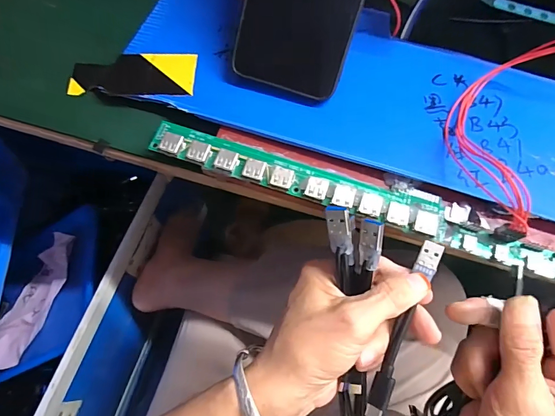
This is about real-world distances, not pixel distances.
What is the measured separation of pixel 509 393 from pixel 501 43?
0.276 metres

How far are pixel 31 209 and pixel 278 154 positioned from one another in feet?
1.905

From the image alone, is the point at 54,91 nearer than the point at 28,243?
Yes

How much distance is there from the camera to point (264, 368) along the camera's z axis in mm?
201

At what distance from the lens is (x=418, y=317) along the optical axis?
21.1cm

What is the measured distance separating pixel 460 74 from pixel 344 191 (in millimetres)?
139

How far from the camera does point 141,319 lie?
25.80 inches

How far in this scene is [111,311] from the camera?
483 mm

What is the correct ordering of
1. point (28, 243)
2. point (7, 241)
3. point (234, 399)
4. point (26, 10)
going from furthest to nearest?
1. point (28, 243)
2. point (7, 241)
3. point (26, 10)
4. point (234, 399)

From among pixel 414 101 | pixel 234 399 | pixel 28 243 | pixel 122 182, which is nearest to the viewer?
pixel 234 399

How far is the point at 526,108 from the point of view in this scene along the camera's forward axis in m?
0.264

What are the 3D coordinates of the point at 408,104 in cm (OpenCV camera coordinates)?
(9.6, -7.6, 26.5)

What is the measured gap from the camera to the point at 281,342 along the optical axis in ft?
0.663

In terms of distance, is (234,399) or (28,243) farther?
(28,243)

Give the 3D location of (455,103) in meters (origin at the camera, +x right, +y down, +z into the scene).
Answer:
(0.129, -0.075, 0.261)

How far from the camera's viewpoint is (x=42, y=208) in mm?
648

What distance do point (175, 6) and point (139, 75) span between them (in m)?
0.077

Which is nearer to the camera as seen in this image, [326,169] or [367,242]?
[367,242]

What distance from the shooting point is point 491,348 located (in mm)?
211

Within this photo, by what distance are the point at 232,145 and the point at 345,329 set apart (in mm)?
140

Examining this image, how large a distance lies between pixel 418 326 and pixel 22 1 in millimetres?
409

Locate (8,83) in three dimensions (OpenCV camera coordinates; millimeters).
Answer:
(-207, -96, 277)

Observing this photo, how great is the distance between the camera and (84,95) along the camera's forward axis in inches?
10.94
